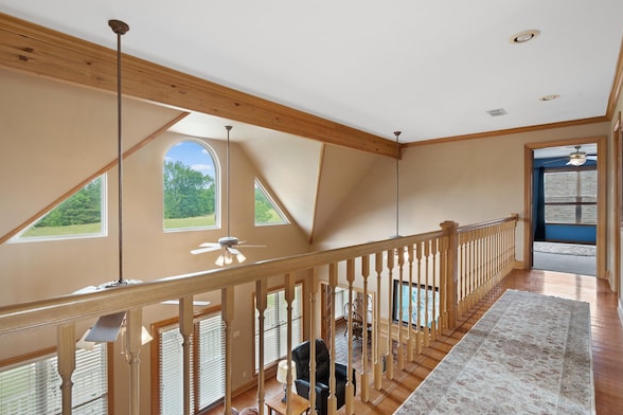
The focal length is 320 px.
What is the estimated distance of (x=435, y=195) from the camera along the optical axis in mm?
6163

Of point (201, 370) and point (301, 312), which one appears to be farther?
point (301, 312)

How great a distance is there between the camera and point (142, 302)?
874 millimetres

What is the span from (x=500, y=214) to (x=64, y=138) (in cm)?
614

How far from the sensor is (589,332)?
274 centimetres

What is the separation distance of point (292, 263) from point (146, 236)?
4398 mm

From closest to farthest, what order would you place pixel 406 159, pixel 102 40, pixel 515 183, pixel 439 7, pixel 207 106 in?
1. pixel 439 7
2. pixel 102 40
3. pixel 207 106
4. pixel 515 183
5. pixel 406 159

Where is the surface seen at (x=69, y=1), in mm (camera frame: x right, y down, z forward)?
(-1526, -1299, 1968)

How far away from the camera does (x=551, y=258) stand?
699cm

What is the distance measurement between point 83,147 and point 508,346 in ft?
13.4

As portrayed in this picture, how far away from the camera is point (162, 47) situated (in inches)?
99.9

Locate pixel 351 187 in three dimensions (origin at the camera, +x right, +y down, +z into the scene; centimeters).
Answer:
(89, -44, 714)

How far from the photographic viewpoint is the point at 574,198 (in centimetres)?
903

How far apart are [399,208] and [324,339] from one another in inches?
145

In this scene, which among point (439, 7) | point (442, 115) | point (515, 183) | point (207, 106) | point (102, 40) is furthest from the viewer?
point (515, 183)

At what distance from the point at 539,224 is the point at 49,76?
37.9ft

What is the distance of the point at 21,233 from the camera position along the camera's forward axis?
12.5 feet

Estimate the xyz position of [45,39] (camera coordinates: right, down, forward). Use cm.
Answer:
(-194, -122, 227)

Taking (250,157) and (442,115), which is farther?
(250,157)

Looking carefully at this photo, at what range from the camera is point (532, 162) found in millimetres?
5288

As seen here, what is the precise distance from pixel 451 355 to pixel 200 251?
3084 millimetres

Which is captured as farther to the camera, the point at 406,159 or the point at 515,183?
the point at 406,159

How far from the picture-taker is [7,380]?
3735 millimetres
